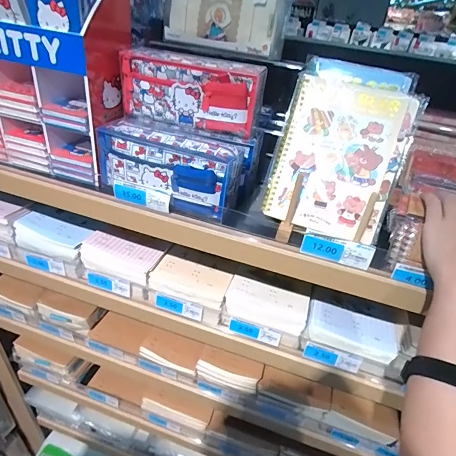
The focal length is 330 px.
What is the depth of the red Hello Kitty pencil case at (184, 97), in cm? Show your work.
Edge pixels: (121, 81), (261, 103)
True size ≈ 23.4 cm
Apparent size = √((261 - 121)² + (103 - 81)²) = 142 px
Depth = focal length × true size / apparent size = 330 × 23.4 / 142 = 54.4 cm
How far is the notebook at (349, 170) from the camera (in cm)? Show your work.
Edge pixels: (360, 84), (316, 233)
True size ≈ 22.3 cm
Apparent size = √((360 - 316)² + (233 - 84)²) = 155 px
Depth = focal length × true size / apparent size = 330 × 22.3 / 155 = 47.5 cm
